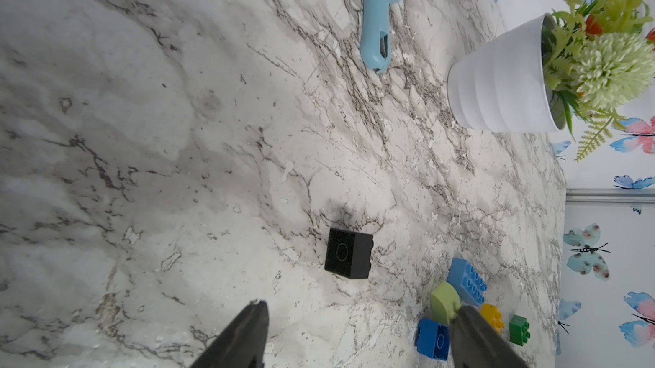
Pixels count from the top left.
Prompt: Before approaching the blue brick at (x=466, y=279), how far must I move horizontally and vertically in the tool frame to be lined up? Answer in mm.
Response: Aligning the claw with the blue brick at (x=466, y=279) in the gripper frame takes 135mm right and 195mm down.

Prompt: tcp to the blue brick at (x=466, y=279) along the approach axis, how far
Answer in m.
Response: In the pointing direction, the distance still to close between the jaws and the blue brick at (x=466, y=279) is 0.183m.

